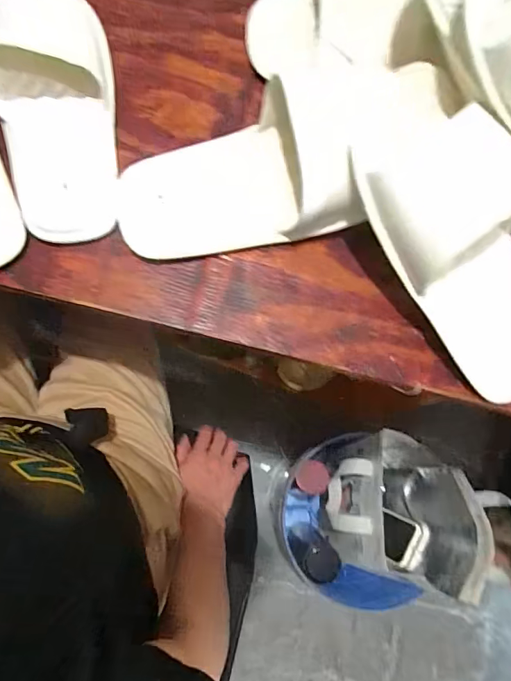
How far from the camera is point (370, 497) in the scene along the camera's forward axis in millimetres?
698

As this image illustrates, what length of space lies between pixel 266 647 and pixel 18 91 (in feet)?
3.207

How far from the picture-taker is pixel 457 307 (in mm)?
357

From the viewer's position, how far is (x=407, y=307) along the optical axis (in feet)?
1.236

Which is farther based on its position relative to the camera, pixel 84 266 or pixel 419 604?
pixel 419 604

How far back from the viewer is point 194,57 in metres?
0.428

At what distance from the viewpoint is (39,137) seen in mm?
384

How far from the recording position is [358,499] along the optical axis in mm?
706

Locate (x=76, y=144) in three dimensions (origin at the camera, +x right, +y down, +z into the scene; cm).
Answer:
(-15.1, -16.2, 38.3)

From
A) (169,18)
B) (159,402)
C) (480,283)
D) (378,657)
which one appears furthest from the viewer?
(378,657)

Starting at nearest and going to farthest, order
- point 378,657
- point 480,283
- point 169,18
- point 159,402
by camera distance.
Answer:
1. point 480,283
2. point 169,18
3. point 159,402
4. point 378,657

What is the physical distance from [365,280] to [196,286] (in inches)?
5.52

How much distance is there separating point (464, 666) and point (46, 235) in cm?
113.2

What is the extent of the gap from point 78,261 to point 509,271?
1.120ft

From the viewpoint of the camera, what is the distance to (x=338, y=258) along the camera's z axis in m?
0.386

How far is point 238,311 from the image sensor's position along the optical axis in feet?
1.206

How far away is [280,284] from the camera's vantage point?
378 mm

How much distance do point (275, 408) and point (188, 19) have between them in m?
0.734

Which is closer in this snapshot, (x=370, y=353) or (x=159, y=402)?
(x=370, y=353)

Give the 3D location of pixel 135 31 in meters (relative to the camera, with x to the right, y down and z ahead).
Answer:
(-0.110, -0.275, 0.429)

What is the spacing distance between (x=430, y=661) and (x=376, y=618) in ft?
0.444

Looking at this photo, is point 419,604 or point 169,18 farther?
point 419,604

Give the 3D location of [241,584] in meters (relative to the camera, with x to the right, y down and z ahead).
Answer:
(-0.020, 0.352, 0.605)
